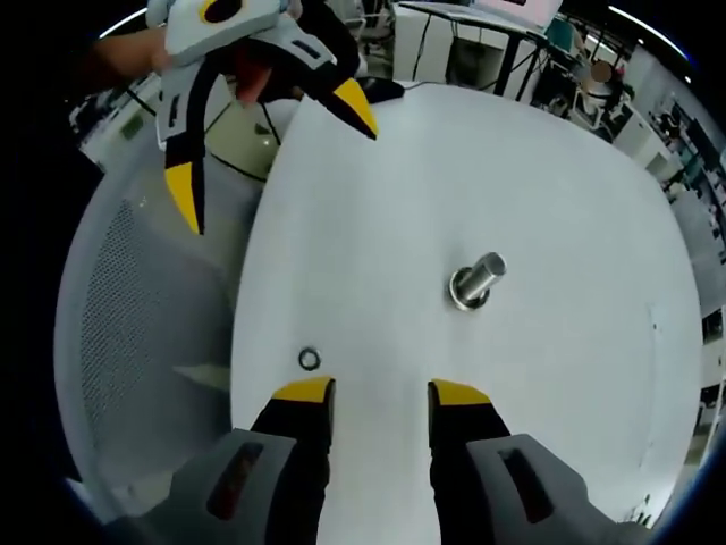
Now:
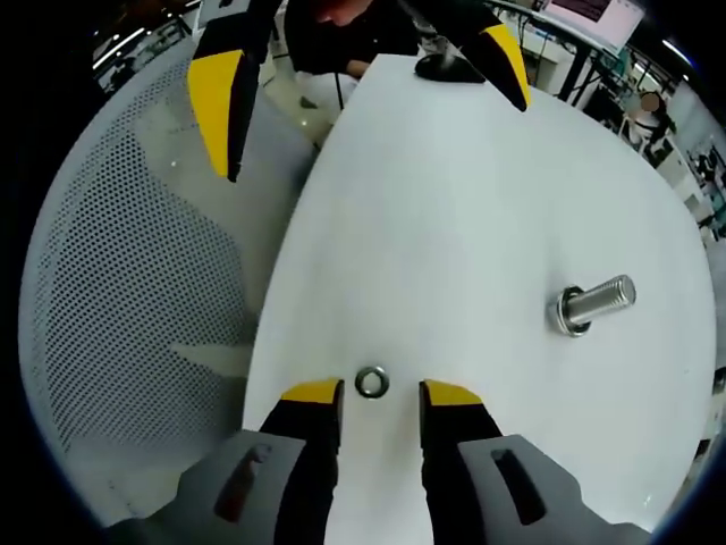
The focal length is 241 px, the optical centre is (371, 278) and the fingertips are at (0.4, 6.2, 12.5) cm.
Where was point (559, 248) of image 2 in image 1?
[459, 235]
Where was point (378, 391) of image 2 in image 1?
[312, 366]
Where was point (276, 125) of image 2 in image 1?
[224, 180]
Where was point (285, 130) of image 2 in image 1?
[232, 182]
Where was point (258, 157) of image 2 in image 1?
[215, 204]
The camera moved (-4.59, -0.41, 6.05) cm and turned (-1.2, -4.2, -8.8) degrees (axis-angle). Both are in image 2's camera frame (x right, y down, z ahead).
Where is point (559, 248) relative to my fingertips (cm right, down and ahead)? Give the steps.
Same point in image 1: (459, 235)
Lens distortion: too large to triangulate
Depth by eye: about 15.0 cm
Right of the camera: about 15.1 cm
Down from the camera: about -2.4 cm
From the fingertips = (right, down, depth) - fingertips = (15.1, -2.4, 15.0) - (0.4, 6.2, 12.5) = (14.7, -8.6, 2.5) cm
Between the fingers? no
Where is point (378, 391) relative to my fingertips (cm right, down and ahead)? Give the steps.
Same point in image 1: (312, 366)
Lens distortion: too large to triangulate
Depth by eye: about 12.4 cm
Right of the camera: about 0.3 cm
Down from the camera: about 6.3 cm
From the fingertips = (right, down, depth) - fingertips = (0.3, 6.3, 12.4) - (0.4, 6.2, 12.5) = (-0.1, 0.1, -0.1) cm
Between the fingers? yes
